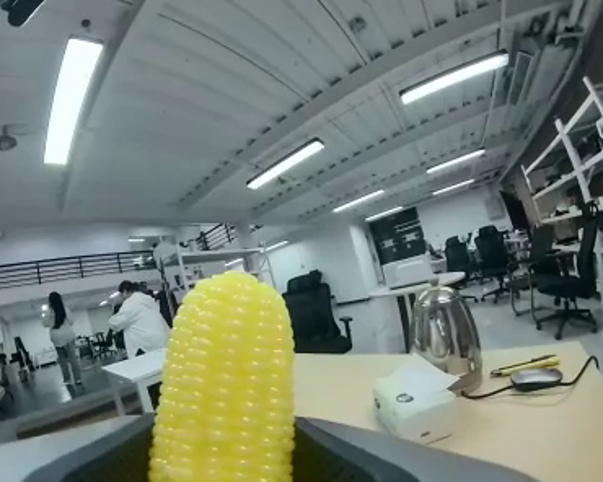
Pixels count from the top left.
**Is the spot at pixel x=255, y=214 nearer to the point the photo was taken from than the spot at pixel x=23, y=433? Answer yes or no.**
no

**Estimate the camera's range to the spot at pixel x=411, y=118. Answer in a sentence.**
The distance from the camera to the spot at pixel x=411, y=118 is 3.59 m.

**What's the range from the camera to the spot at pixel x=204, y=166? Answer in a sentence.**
The range from the camera to the spot at pixel x=204, y=166 is 3.17 m.

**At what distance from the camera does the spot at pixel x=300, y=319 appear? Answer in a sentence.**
The spot at pixel x=300, y=319 sits 2.38 m from the camera.

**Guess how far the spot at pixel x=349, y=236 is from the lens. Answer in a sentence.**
The spot at pixel x=349, y=236 is at a depth of 5.16 m.

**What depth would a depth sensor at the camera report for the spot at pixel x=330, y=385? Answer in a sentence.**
Relative to the camera, the spot at pixel x=330, y=385 sits at a depth of 0.62 m.

